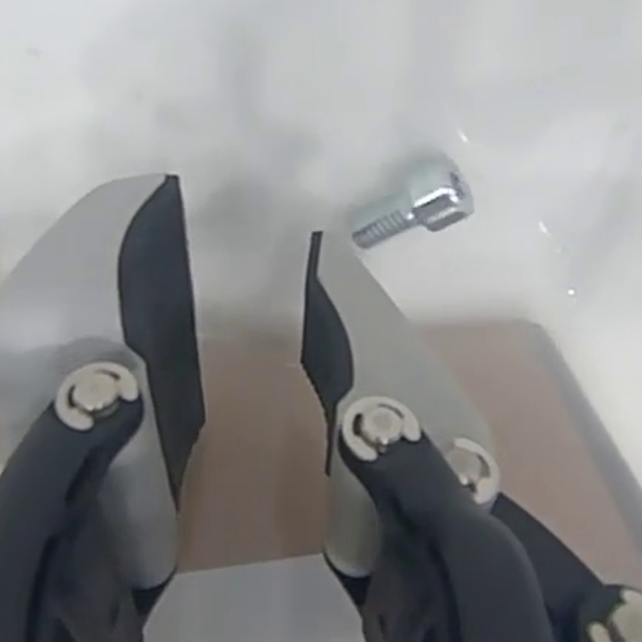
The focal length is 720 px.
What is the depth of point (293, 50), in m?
0.113
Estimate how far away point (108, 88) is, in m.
0.112
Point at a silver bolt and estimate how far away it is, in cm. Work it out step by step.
Position in the image: (411, 202)
Edge pixels: (349, 218), (466, 183)
Apparent size = √((466 − 349)² + (218 − 183)²) = 122 px
Actual size ≈ 2.2 cm
Distance from the camera = focal length × actual size / apparent size = 720 × 2.2 / 122 = 13.0 cm
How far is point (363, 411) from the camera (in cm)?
9.1
